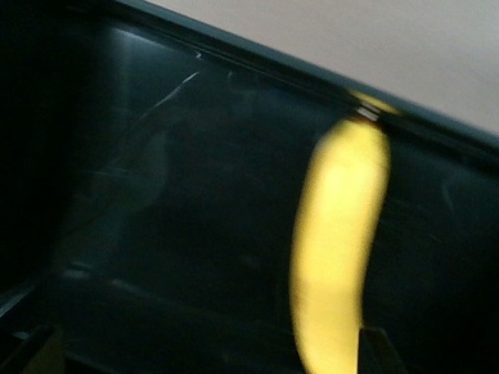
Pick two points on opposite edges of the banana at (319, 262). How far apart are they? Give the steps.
Actual size ≈ 3.8 cm
Edges: (292, 260), (365, 266)
Apparent size = √((365 − 292)² + (266 − 260)²) = 73 px
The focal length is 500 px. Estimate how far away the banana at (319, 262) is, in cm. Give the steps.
Distance from the camera = focal length × actual size / apparent size = 500 × 3.8 / 73 = 26.0 cm
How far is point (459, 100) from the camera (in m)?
0.273
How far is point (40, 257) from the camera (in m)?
0.320
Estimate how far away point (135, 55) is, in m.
0.288
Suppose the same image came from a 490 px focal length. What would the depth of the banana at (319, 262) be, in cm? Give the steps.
Distance from the camera = focal length × actual size / apparent size = 490 × 3.8 / 73 = 25.5 cm
